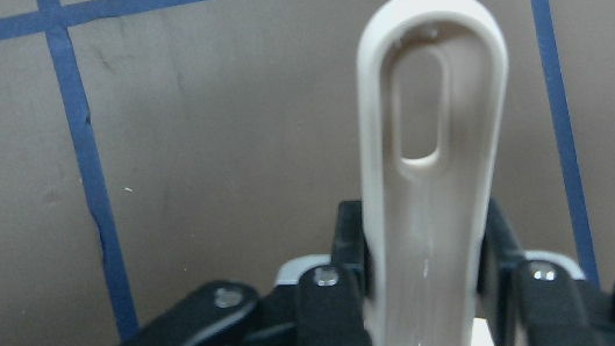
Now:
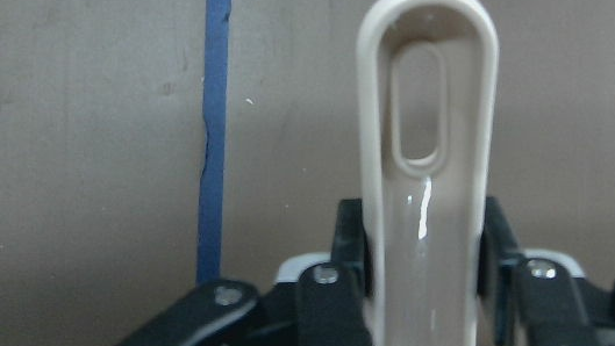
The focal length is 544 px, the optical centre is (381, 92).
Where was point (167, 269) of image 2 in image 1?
out of view
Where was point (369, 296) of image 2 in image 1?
moved
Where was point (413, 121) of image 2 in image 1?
[278, 171]
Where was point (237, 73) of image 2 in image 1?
[111, 167]
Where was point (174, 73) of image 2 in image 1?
[54, 181]
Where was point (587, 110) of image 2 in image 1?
[426, 126]
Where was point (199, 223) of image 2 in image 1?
[112, 303]
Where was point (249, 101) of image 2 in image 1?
[128, 189]
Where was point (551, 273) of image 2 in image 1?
on the gripper
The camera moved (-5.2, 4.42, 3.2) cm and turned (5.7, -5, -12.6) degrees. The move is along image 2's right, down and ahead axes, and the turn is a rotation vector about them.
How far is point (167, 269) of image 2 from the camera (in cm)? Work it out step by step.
In image 1: out of view, so can't triangulate
Depth by eye ≈ 23.0 cm
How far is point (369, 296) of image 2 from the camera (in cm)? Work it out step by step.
In image 1: it moved, so can't triangulate
Depth by eye ≈ 14.5 cm
